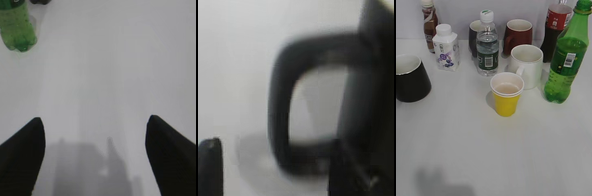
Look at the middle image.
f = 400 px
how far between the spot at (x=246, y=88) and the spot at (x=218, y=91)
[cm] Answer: About 1.5 centimeters, straight-line.
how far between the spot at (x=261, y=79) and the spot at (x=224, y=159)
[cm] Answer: About 5.8 centimeters, straight-line.
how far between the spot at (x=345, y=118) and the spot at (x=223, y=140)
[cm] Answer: About 6.2 centimeters, straight-line.
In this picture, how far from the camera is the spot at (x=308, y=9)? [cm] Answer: Roughly 28.2 centimeters from the viewpoint.
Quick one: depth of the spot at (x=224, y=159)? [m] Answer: Roughly 0.177 meters from the viewpoint.
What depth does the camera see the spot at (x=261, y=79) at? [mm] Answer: 220 millimeters, roughly.
